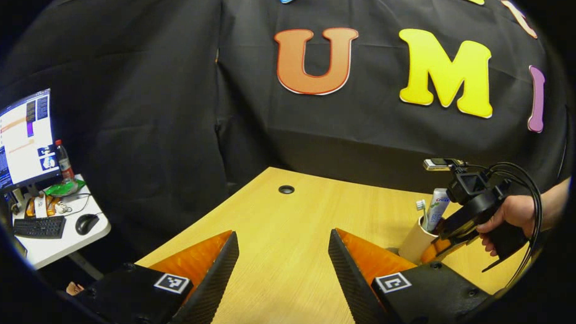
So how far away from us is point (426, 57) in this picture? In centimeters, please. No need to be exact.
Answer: Approximately 40 centimeters.
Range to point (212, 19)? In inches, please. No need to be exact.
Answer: Approximately 20 inches.
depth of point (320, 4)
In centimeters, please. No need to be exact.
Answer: Approximately 47 centimeters.
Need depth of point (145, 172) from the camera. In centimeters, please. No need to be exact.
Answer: Approximately 53 centimeters.
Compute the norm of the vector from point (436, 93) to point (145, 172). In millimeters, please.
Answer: Approximately 984 millimeters.
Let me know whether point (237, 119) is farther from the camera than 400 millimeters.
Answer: Yes.
